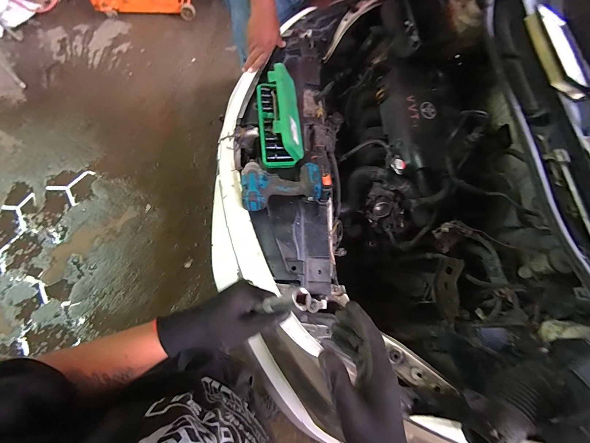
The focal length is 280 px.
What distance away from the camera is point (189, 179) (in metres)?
1.50

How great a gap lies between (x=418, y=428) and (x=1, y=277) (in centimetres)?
169.4

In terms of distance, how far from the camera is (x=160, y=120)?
1.63m

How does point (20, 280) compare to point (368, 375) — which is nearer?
point (368, 375)

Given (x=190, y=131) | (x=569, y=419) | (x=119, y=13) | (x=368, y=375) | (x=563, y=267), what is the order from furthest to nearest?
(x=119, y=13)
(x=190, y=131)
(x=563, y=267)
(x=569, y=419)
(x=368, y=375)

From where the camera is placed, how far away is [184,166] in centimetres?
152.3

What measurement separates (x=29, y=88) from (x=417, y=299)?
2.26 meters

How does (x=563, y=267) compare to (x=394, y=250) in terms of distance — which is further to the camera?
(x=394, y=250)

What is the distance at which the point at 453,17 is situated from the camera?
0.97 metres

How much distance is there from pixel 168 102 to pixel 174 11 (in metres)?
0.72

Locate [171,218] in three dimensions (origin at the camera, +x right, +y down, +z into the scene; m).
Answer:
(-0.635, -0.016, 1.423)

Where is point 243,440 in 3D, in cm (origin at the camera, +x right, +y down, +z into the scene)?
(-6.0, 25.5, 32.2)

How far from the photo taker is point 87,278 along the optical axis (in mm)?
1272

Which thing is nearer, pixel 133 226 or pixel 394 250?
pixel 394 250

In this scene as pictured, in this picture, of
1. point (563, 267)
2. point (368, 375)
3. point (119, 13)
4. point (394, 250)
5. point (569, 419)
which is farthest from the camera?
point (119, 13)

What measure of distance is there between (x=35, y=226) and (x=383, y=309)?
1.59 m

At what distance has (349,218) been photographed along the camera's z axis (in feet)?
3.64

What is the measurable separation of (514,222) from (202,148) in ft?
4.83

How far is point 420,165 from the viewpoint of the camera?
78.8cm

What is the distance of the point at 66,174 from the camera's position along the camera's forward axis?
1.42 m

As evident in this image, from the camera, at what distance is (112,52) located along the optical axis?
174.9 cm

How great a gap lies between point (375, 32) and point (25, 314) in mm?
1824

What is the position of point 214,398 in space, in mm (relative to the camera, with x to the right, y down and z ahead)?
(-104, 229, 359)
